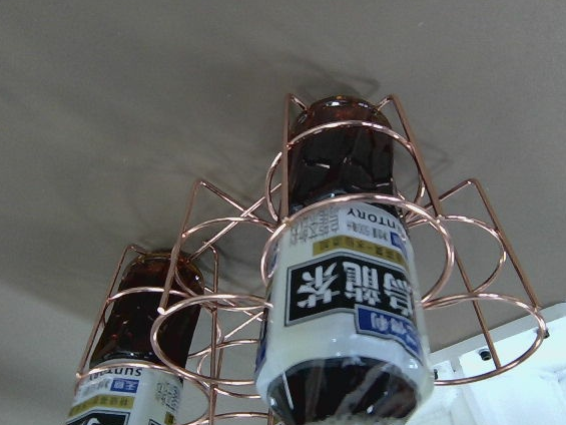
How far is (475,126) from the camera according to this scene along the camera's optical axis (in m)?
0.30

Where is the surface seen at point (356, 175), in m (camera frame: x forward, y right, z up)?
(0.211, 0.033, 0.017)

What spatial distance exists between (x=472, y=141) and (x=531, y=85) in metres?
0.05

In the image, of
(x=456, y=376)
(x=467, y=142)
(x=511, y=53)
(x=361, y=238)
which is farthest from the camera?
(x=456, y=376)

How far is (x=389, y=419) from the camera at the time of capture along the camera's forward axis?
0.14 metres

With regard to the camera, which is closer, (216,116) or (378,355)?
(378,355)

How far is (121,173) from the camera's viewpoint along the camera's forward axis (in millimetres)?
311

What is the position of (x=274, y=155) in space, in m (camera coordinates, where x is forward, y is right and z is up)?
(0.308, -0.005, 0.038)

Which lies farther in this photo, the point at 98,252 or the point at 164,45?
the point at 98,252

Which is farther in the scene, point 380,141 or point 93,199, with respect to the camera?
point 93,199

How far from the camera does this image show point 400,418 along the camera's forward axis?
0.484 ft

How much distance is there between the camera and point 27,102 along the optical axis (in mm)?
271

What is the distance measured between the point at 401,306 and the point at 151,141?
19.9cm

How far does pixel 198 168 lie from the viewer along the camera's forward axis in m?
0.31

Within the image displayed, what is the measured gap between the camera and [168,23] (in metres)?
0.24

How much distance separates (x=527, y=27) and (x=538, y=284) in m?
0.26

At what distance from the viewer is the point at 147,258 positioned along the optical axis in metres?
0.34

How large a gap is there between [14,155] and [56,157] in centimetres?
2.6

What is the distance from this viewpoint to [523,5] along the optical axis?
9.81 inches

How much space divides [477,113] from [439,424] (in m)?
0.44

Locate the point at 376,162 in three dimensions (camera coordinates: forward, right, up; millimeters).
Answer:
(225, 45, 24)

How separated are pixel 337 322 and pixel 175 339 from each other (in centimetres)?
17.2

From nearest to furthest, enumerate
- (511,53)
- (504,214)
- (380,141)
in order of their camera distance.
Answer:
(380,141)
(511,53)
(504,214)
